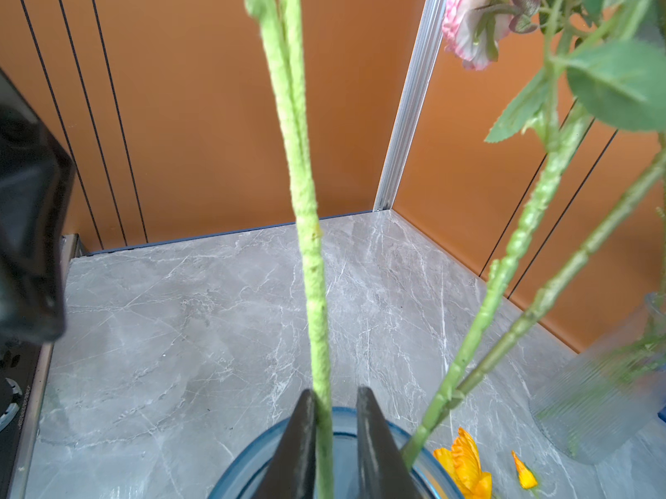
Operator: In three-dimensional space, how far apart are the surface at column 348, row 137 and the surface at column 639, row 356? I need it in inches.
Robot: 24.3
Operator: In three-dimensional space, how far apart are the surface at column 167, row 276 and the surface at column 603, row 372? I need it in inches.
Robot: 24.0
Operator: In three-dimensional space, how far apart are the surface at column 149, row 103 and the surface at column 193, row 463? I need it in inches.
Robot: 19.5
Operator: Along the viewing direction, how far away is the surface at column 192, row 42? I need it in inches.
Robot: 17.7
